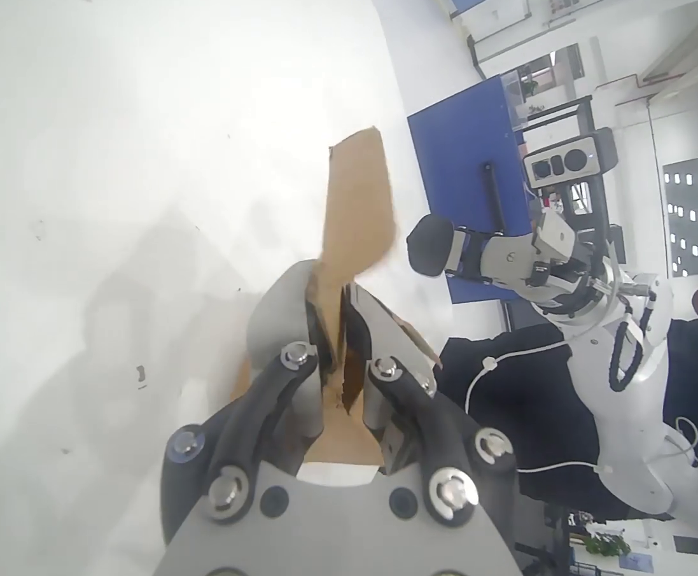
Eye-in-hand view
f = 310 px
The real-world distance between the white table at (135, 114) and the blue panel at (455, 142) is approximately 21.0 inches.
The blue panel at (455, 142) sits 22.0 inches from the camera.
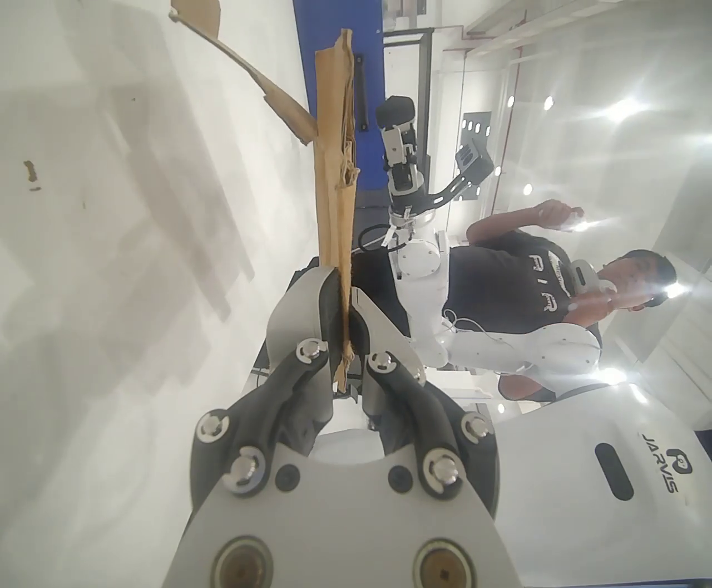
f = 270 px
The real-world distance between the surface at (620, 201) and the surface at (582, 96) is approximately 80.6 inches.
The surface at (575, 141) sits 178.0 inches from the camera.
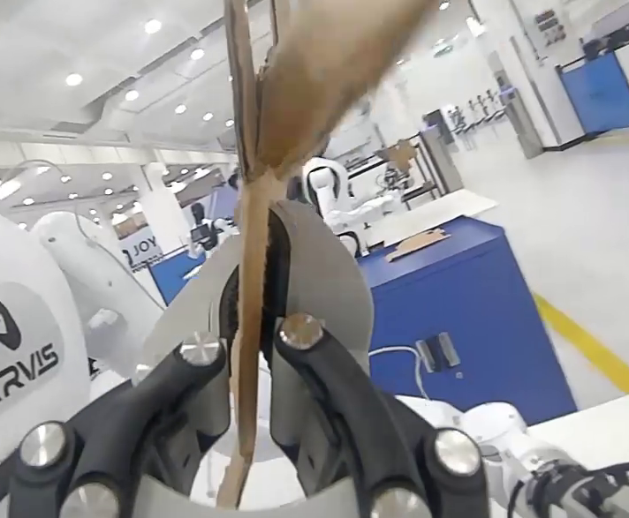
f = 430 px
The real-world distance between the surface at (572, 128) and the surface at (481, 341) is approximately 212.1 inches.
The surface at (473, 299) sits 55.1 inches from the camera.
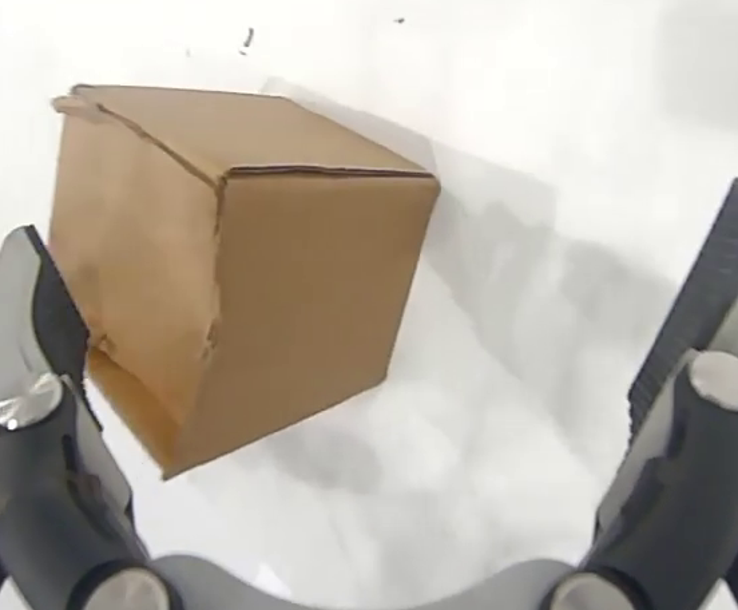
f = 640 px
The real-world distance between the surface at (631, 118) and the small brown cardboard carton at (241, 274) is approximately 4.1 inches.
The surface at (631, 118) sits 6.1 inches from the camera.
